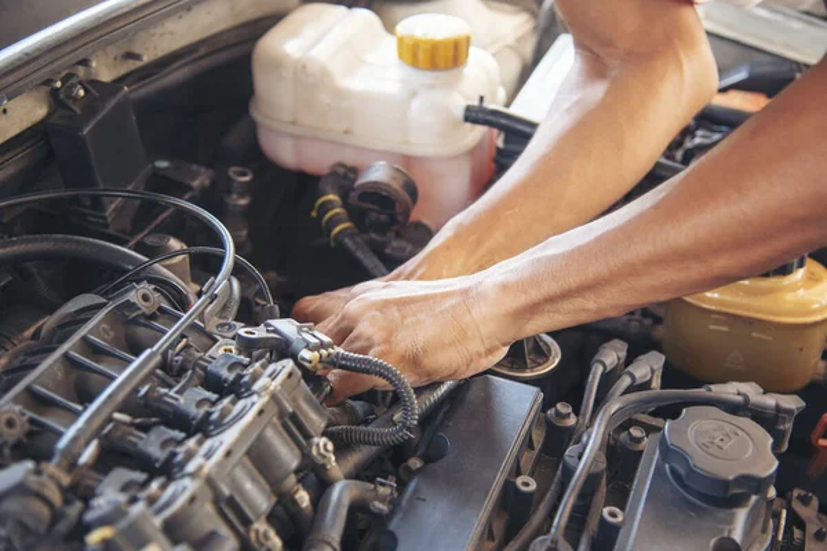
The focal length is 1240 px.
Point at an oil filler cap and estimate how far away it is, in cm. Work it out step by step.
Position in the image: (718, 453)
Endpoints: (663, 435), (775, 471)
Size in the image = sqrt((775 - 663)^2 + (471 - 435)^2) = 118 px
Real size: about 7.7 cm
Depth = focal length * real size / size in the image = 1240 * 7.7 / 118 = 80.9 cm
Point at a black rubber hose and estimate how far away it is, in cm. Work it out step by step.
Position in the image: (616, 418)
Endpoints: (549, 532), (706, 390)
Size in the image = sqrt((706 - 549)^2 + (532 - 390)^2) = 212 px
Real size: about 14.9 cm
Depth = focal length * real size / size in the image = 1240 * 14.9 / 212 = 87.2 cm
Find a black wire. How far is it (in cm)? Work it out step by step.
Position in the image: (197, 252)
Endpoints: (106, 285), (261, 273)
Size in the image = sqrt((261 - 106)^2 + (285 - 273)^2) = 155 px
Real size: about 11.5 cm
Depth = focal length * real size / size in the image = 1240 * 11.5 / 155 = 92.0 cm
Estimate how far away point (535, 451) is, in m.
0.89
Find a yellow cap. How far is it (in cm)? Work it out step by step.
Position in the image: (433, 42)
Endpoints: (397, 40), (470, 43)
Size in the image = sqrt((470 - 397)^2 + (43 - 40)^2) = 73 px
Real size: about 6.6 cm
Depth = focal length * real size / size in the image = 1240 * 6.6 / 73 = 112.1 cm
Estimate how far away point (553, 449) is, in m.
0.90
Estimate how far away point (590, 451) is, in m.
0.83
